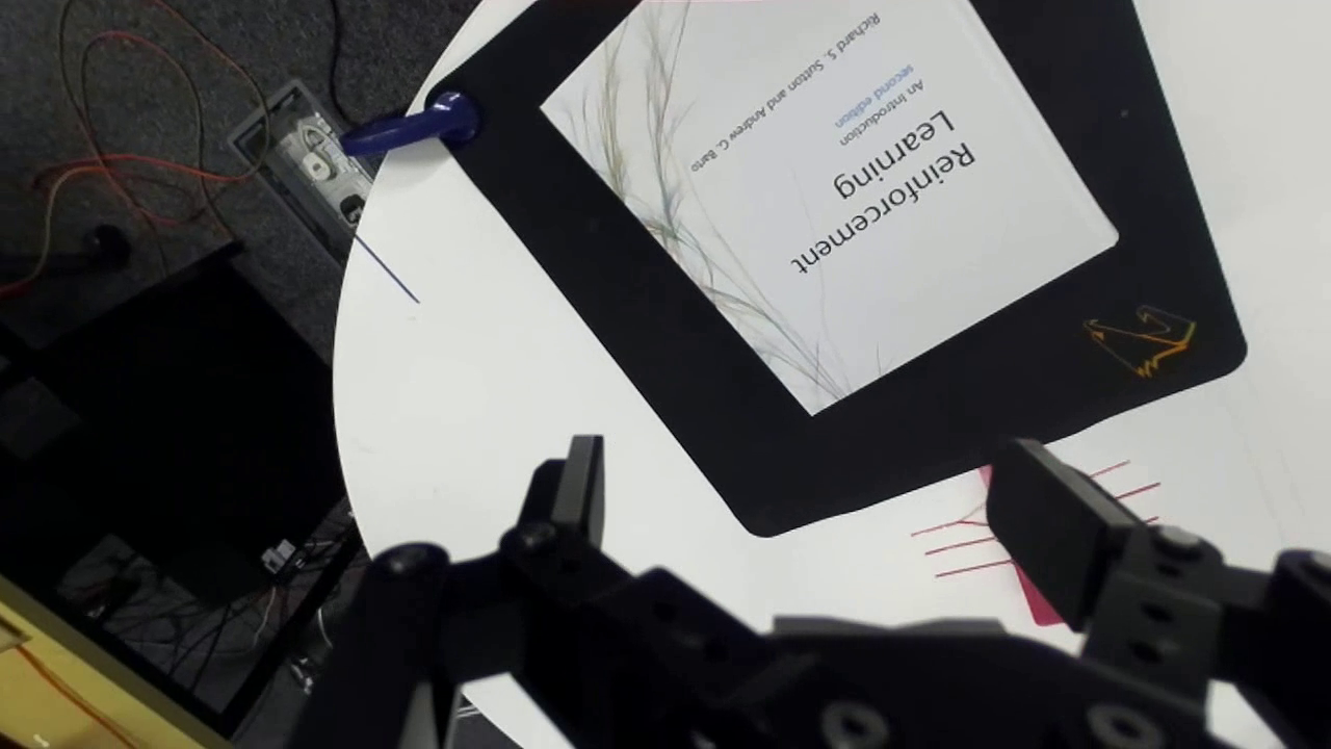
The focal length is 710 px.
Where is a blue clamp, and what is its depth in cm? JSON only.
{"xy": [450, 118], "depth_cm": 44.8}
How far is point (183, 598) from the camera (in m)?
2.027
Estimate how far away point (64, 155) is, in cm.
135.6
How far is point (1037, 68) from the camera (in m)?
0.392
